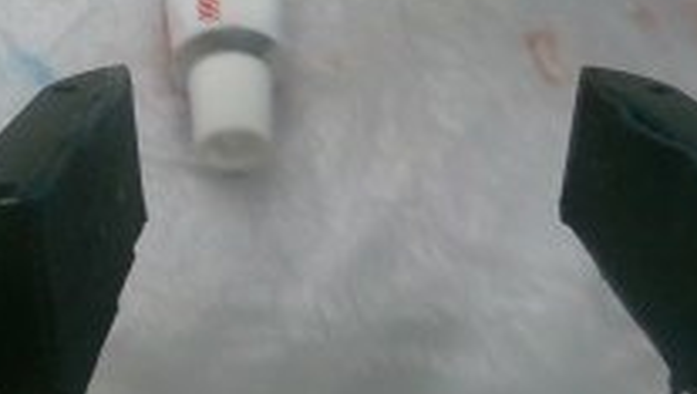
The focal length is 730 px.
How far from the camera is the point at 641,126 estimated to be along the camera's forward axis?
0.092m

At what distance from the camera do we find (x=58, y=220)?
76 millimetres

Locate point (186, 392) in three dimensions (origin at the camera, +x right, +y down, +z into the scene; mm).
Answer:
(-26, 31, 115)

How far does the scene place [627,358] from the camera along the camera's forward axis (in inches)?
5.08

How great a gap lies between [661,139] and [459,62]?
0.070 metres

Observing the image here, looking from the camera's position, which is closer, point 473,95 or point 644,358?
point 644,358

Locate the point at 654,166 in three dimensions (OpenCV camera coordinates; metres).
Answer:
(0.037, -0.004, 0.089)

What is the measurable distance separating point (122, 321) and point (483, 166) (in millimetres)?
72

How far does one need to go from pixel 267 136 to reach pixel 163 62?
0.032 meters

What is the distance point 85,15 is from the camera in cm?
14.4

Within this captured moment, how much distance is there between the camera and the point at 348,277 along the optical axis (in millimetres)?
128

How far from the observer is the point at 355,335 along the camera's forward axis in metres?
0.124

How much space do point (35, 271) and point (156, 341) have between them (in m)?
0.049

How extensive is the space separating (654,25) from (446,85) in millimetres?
54

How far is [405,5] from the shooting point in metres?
0.158

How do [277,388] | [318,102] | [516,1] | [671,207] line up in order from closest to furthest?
[671,207] → [277,388] → [318,102] → [516,1]

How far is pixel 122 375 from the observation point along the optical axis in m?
0.115

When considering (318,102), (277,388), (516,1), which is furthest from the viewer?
(516,1)

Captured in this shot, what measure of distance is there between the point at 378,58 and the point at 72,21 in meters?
0.062

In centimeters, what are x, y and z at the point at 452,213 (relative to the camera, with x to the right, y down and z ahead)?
(1.9, 0.3, 13.7)

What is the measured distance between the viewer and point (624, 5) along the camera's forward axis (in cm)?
16.8

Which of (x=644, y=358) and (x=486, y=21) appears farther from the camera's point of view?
(x=486, y=21)

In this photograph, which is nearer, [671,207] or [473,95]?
[671,207]
